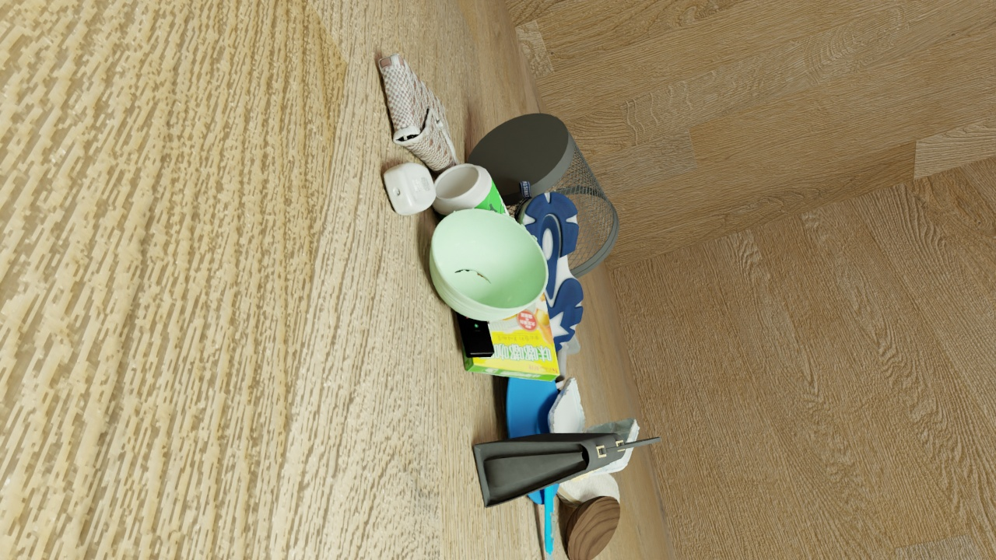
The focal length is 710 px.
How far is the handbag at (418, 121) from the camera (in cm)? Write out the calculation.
Edges: (398, 54), (431, 170)
Real size ≈ 16.3 cm
Size in pixels = √((431 − 398)² + (170 − 54)²) = 121 px
Distance = focal length × real size / size in pixels = 710 × 16.3 / 121 = 95.6 cm
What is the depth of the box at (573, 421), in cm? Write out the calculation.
Edges: (551, 405), (630, 458)
Real size ≈ 14.7 cm
Size in pixels = √((630 − 551)² + (458 − 405)²) = 95 px
Distance = focal length × real size / size in pixels = 710 × 14.7 / 95 = 109.9 cm
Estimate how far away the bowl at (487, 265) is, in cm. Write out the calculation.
Edges: (428, 265), (546, 265)
Real size ≈ 14.6 cm
Size in pixels = 546 − 428 = 118 px
Distance = focal length × real size / size in pixels = 710 × 14.6 / 118 = 87.8 cm
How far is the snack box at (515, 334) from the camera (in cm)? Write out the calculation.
Edges: (463, 353), (553, 336)
Real size ≈ 12.3 cm
Size in pixels = √((553 − 463)² + (353 − 336)²) = 92 px
Distance = focal length × real size / size in pixels = 710 × 12.3 / 92 = 94.9 cm
